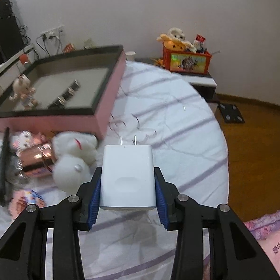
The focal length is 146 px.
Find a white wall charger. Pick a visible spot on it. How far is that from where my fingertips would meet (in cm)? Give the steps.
Where the fingertips would meet: at (127, 175), depth ≈ 12.9 cm
White wall charger: at (128, 176), depth ≈ 10.1 cm
Forward = object depth - fingertip depth = 10.1 - 12.9 = -2.8 cm
Right of the fingertips ≈ 0.0 cm
Down from the fingertips ≈ -0.7 cm
Total distance = sqrt(forward^2 + right^2 + down^2) = sqrt((-2.8)^2 + 0.0^2 + (-0.7)^2) = 2.9 cm
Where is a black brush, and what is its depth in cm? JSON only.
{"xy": [3, 162], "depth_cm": 15.1}
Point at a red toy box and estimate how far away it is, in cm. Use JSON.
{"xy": [186, 61], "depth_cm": 83.0}
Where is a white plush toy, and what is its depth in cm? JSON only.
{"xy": [73, 162], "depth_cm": 14.4}
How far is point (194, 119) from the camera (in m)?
0.213
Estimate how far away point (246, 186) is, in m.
0.753
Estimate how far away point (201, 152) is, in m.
0.178
